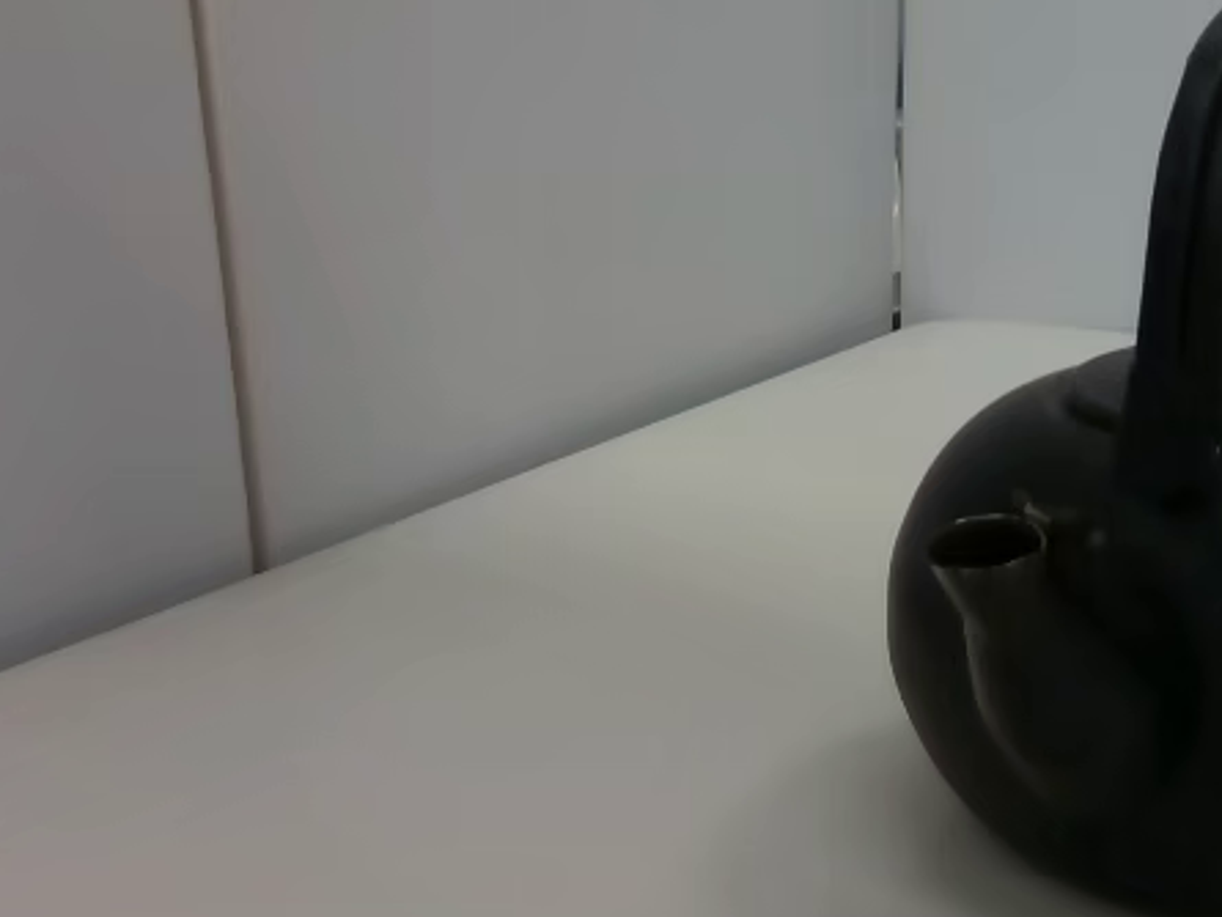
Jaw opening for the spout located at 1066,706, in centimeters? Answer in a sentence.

Edge to edge, the spout located at 1066,706 spans 2.2 cm.

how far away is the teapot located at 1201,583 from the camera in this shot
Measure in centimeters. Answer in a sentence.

From the viewpoint of this photo, the teapot located at 1201,583 is 26.4 cm away.

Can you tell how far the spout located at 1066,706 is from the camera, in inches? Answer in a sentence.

Seen from the camera, the spout located at 1066,706 lies at a depth of 10.1 in.

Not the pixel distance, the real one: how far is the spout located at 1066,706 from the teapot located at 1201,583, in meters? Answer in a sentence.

Measured in 3D, the distance from the spout located at 1066,706 to the teapot located at 1201,583 is 0.030 m.

